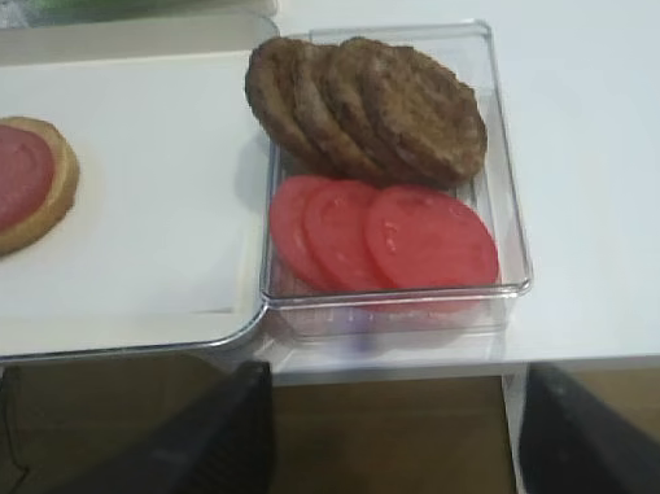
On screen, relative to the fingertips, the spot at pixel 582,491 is lower.
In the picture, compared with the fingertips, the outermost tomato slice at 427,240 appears higher.
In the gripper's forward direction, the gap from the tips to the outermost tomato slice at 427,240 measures 22.1 centimeters.
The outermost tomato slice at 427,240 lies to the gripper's right.
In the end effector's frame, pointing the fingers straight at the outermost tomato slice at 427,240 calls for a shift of 1.6 centimeters right and 3.9 centimeters down.
